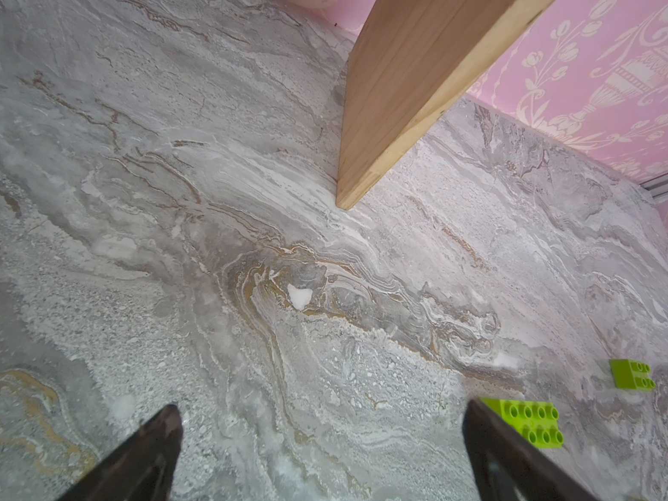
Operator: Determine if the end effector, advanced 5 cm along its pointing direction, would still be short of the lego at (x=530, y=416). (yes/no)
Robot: Yes
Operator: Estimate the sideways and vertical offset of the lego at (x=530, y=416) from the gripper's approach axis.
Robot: The gripper should go 164 mm to the right and 124 mm down.
